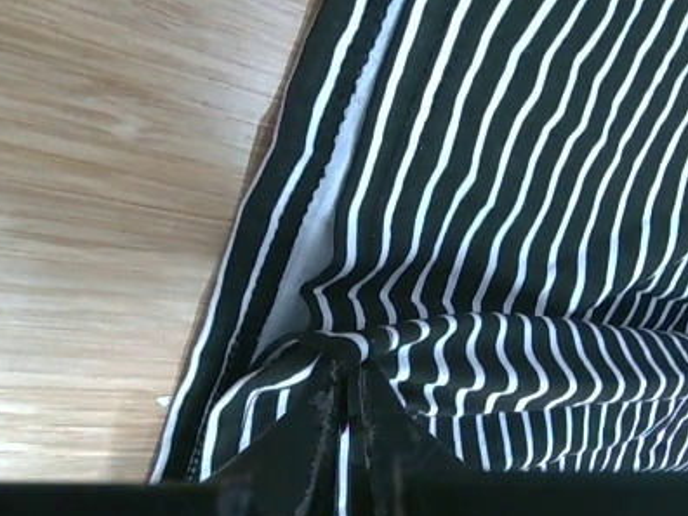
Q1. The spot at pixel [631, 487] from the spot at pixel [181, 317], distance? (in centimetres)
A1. 13.6 centimetres.

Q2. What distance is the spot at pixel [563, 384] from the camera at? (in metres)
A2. 0.209 metres.

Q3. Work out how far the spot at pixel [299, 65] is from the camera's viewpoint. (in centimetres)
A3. 13.9 centimetres.

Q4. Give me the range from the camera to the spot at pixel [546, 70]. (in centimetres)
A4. 16.4 centimetres.

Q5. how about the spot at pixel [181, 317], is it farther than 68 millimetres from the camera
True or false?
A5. True.

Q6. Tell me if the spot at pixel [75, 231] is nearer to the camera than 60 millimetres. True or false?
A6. False.

